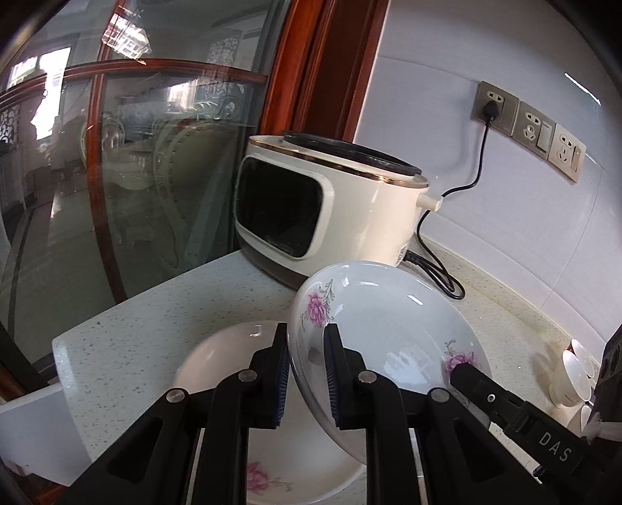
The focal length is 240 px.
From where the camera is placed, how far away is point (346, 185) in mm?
196

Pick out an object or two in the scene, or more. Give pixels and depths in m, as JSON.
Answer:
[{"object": "cream rice cooker", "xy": [331, 217], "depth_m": 0.212}]

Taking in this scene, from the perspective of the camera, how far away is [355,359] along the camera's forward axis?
9.1cm

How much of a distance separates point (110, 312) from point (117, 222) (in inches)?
7.24

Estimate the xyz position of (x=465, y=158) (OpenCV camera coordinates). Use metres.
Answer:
(0.303, -0.208, 0.347)

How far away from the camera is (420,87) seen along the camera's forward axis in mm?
337

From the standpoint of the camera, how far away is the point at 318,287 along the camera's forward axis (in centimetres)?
16.2

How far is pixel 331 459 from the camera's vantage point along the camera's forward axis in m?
0.136

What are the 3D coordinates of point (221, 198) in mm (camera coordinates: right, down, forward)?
(-189, -153, 495)

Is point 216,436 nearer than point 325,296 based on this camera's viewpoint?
Yes

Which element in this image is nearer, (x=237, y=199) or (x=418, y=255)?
(x=237, y=199)

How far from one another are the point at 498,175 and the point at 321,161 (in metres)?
0.380

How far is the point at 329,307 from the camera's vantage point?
0.537 ft

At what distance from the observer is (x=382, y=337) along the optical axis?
0.160 meters

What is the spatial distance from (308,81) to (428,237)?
409 millimetres

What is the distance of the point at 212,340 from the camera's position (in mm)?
171

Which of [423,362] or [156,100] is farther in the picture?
[156,100]

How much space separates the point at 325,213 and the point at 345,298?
0.256 feet
